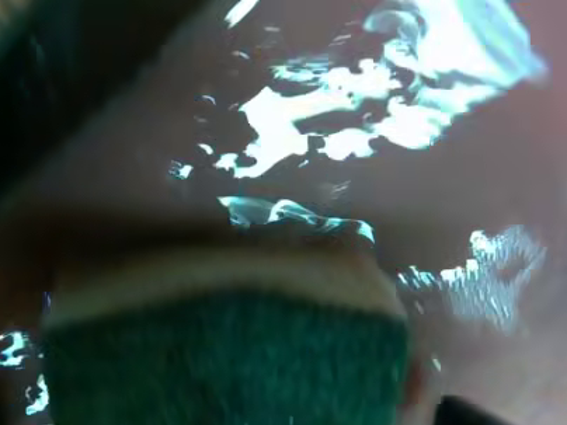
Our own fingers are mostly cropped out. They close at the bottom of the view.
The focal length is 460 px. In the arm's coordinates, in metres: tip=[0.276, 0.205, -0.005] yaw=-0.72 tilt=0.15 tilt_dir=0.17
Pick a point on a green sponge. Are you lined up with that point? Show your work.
Green sponge: pixel (226, 390)
Going straight down, the gripper lands at: (213, 415)
Gap right in the picture ~ 0.000 m
Gap up in the picture ~ 0.018 m
Picture right, in the arm's axes = (cos(yaw), sin(yaw)) = (cos(-0.72), sin(-0.72)) = (0.752, -0.659)
Picture up, in the arm's axes = (-sin(yaw), cos(yaw)) = (0.659, 0.752)
Move = gap right * picture right + gap up * picture up = 0.000 * (0.752, -0.659) + 0.018 * (0.659, 0.752) = (0.012, 0.014) m
Target = tip + move = (0.276, 0.205) + (0.012, 0.014) = (0.288, 0.219) m
Length of the move = sqrt(0.012**2 + 0.014**2) = 0.018 m
Lined up (within 0.02 m)? 0.018 < 0.02, so yes
